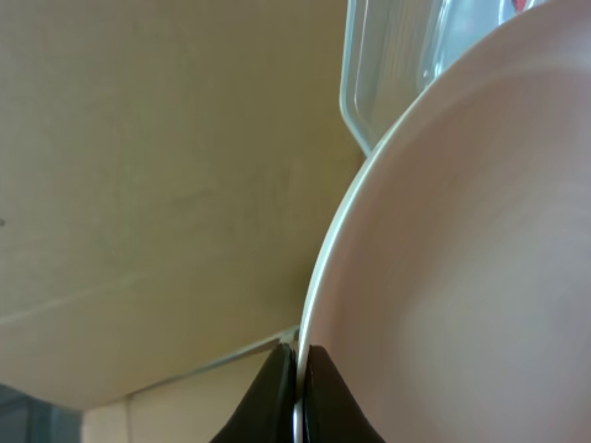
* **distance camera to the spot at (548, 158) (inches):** 4.8
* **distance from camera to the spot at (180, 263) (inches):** 27.6
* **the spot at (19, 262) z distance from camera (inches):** 21.3
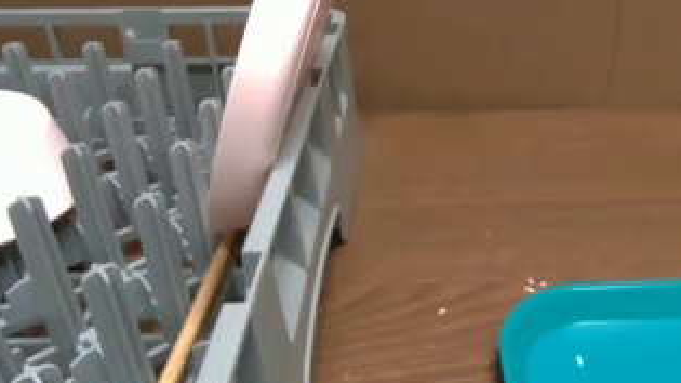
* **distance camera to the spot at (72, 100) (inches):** 20.2
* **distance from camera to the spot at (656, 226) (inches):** 17.0
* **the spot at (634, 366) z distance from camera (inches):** 12.6
